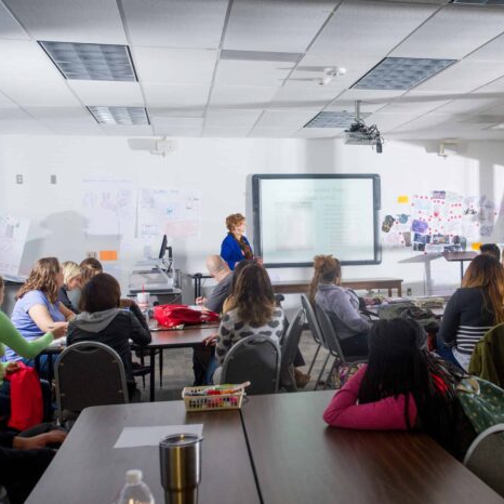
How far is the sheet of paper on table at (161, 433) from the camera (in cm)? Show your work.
Edges: (117, 438), (202, 433)
Actual span ≈ 26.8 cm
Span in the image = √((202 − 117)² + (438 − 433)²) = 85 px
Focal length ≈ 650 px
Depth = focal length × actual span ÷ span in the image = 650 × 26.8 ÷ 85 = 204.9 cm
